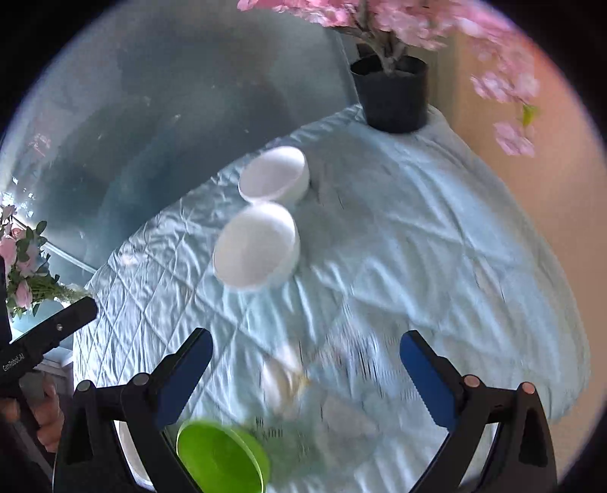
**Question:** How long would a straight line from pixel [241, 343] to pixel [326, 115] be, in inches?
**Answer:** about 21.0 inches

**Question:** Let me know whether pixel [413, 271] is farther from the camera than 7 inches.
**Answer:** yes

**Question:** Compute the depth of pixel [241, 343] in camera coordinates. (in inches)
**Answer:** about 10.4 inches

**Question:** Roughly how far is pixel [167, 147] from pixel [413, 271] in the actual scene, in inches?
**Answer:** about 22.5 inches

**Question:** Tell me how far into the scene pixel [336, 283] sits, measured from the camera. (in inches)
**Answer:** about 10.0 inches

**Question:** Compare the depth of pixel [260, 77] and pixel [167, 147]. Which is farther?
**Answer:** pixel [167, 147]

